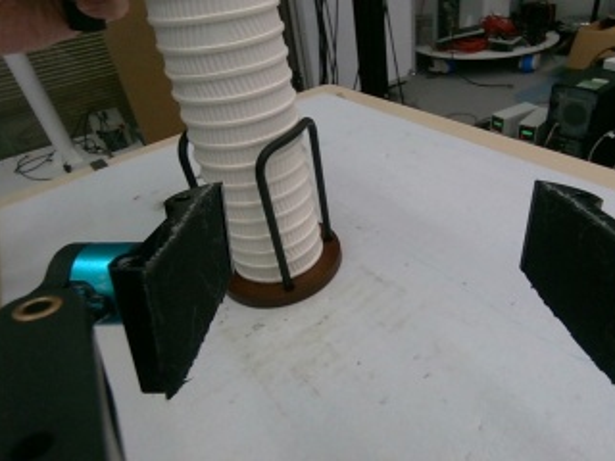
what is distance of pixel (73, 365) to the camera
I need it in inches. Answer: About 2.3 in.
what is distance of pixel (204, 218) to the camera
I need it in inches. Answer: About 3.7 in.
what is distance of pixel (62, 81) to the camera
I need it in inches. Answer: About 89.2 in.
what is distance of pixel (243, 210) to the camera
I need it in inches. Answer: About 11.5 in.
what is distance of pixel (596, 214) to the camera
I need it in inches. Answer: About 3.1 in.
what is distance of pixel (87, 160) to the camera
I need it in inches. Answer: About 81.0 in.
